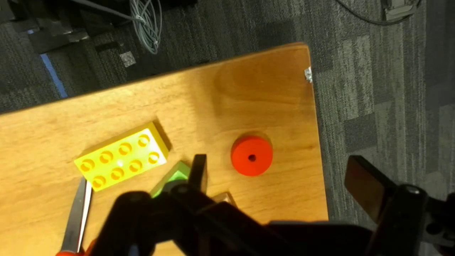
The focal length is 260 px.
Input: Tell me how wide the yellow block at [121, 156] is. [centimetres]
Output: I'd put it at 3.4 cm.
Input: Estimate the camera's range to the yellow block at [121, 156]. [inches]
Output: It's 7.9 in away.
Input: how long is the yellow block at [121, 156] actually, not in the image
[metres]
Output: Around 0.067 m long.
